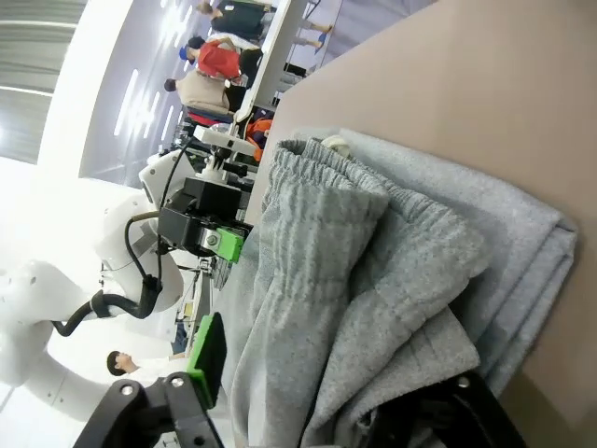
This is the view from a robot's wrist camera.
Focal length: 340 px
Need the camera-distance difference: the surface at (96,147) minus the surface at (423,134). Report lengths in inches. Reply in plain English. Depth difference is 146 inches.
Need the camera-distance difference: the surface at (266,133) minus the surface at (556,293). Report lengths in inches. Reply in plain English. Depth difference is 126 inches.
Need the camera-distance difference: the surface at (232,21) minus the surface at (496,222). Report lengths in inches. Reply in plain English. Depth difference is 134 inches.
